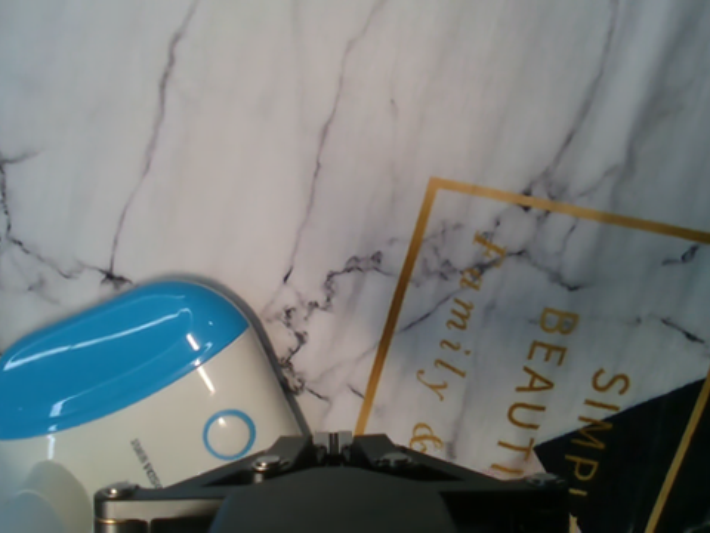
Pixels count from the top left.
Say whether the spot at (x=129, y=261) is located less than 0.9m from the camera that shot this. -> yes
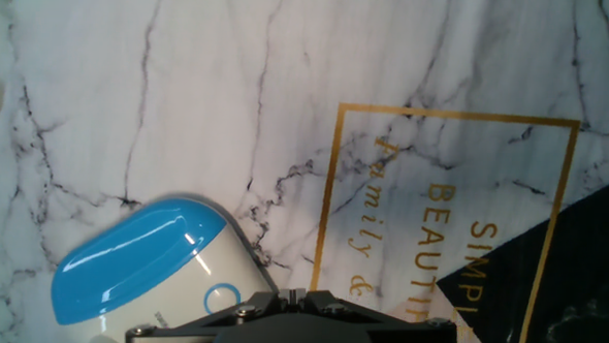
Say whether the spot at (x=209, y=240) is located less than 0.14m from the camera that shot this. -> no
